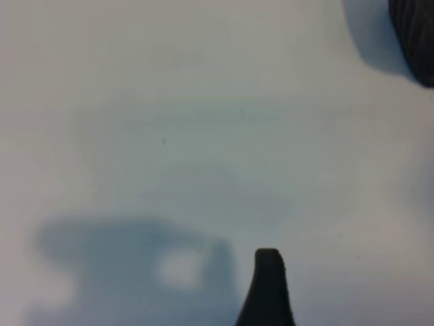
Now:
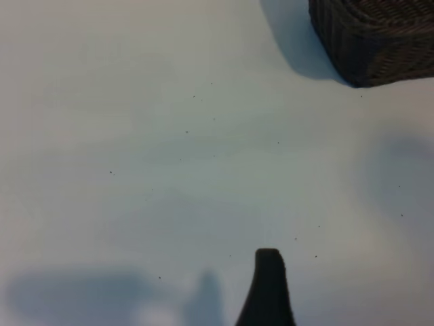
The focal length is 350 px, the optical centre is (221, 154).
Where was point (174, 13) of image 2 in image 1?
out of view
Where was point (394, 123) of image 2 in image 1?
out of view
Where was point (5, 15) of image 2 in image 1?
out of view
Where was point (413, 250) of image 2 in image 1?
out of view
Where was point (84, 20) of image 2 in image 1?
out of view
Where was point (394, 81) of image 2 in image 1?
out of view
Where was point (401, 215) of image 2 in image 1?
out of view
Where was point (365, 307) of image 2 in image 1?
out of view
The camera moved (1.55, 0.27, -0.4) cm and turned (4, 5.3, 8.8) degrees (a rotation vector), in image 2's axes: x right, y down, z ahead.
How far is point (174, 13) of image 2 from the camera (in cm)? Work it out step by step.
In image 1: out of view, so can't triangulate
Depth ≈ 38.8 cm
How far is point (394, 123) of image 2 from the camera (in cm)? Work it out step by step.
In image 1: out of view, so can't triangulate
Depth ≈ 32.2 cm
